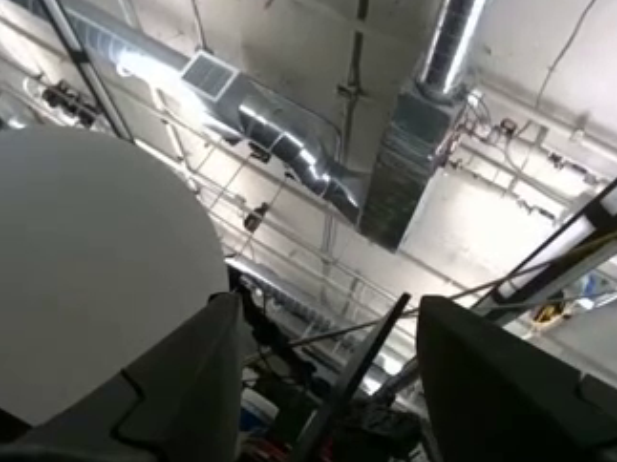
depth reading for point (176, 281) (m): 0.35
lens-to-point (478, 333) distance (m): 0.09
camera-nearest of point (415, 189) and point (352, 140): point (415, 189)
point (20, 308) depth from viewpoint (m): 0.29
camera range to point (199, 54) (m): 3.43
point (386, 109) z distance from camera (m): 3.15
